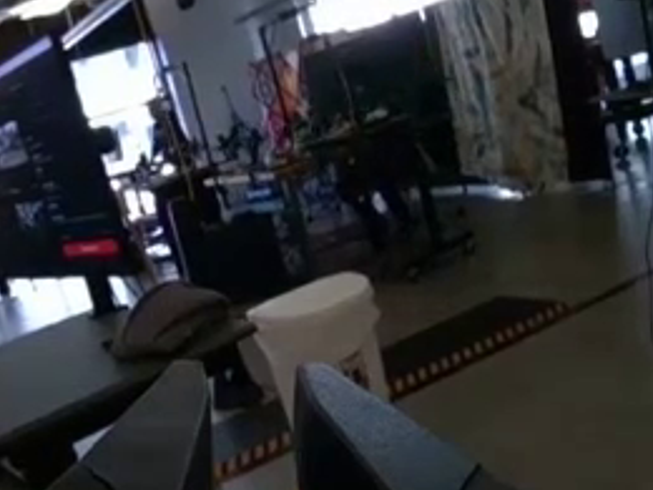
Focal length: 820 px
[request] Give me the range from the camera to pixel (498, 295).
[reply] 4.2 m
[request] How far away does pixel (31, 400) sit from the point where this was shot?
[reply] 1.2 m
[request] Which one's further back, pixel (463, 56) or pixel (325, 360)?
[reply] pixel (463, 56)
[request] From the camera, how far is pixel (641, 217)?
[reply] 4.8 m
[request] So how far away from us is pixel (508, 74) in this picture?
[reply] 5.6 m
